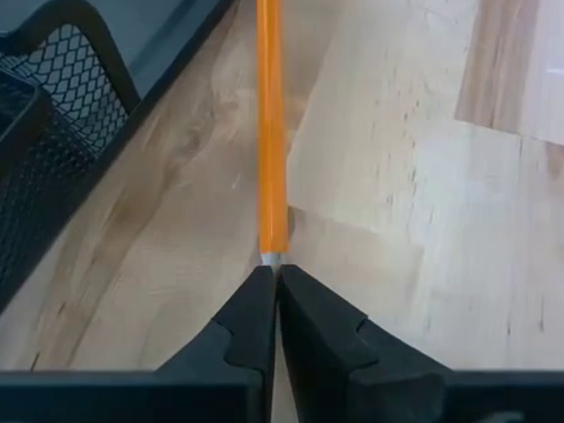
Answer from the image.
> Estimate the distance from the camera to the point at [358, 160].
126 mm
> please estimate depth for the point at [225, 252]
114 mm
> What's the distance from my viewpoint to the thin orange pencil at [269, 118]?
125 mm
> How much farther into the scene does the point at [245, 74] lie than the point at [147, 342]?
36 mm
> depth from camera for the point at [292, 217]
118 mm
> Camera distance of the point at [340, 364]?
61 mm
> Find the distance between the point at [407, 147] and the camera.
128 mm
